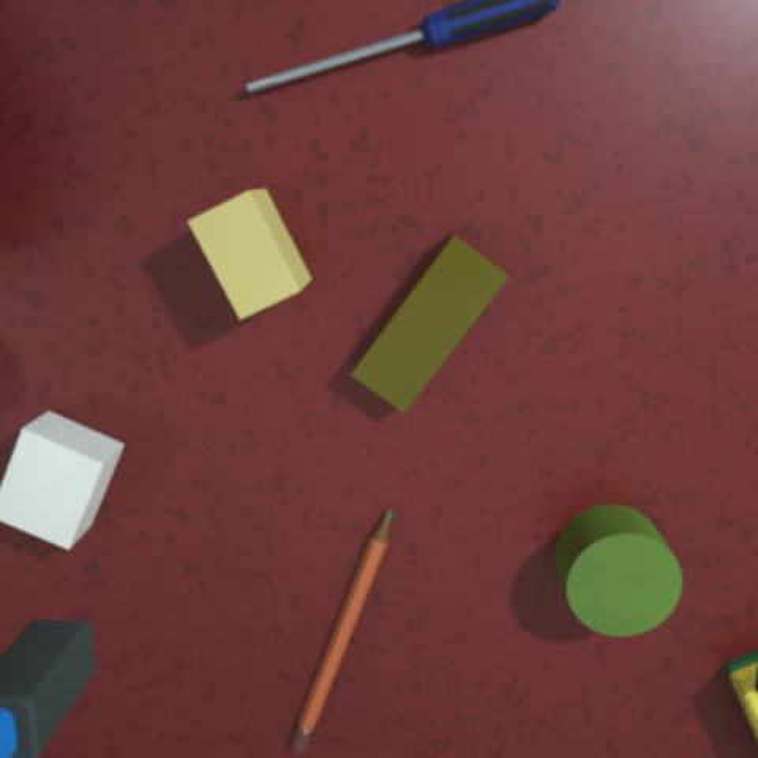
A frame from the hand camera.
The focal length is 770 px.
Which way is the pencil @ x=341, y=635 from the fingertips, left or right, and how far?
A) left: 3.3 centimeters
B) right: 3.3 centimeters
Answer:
A
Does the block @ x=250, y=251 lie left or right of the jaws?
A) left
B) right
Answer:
A
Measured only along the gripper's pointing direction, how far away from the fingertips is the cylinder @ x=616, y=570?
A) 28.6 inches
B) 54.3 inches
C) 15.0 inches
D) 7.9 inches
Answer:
D
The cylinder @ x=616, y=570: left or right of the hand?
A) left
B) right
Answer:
B
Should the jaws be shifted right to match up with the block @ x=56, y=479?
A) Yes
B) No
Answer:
B
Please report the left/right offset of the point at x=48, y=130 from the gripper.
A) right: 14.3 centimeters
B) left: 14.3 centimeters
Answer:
B
